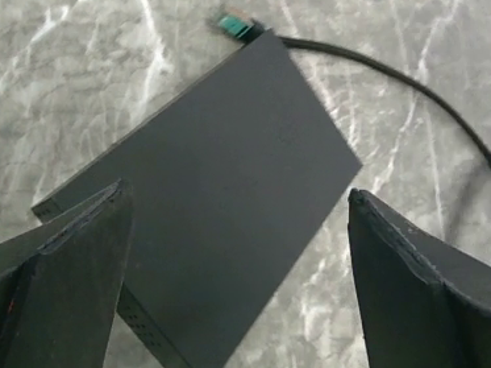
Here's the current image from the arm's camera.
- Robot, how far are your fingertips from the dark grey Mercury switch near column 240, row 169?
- About 0.098m
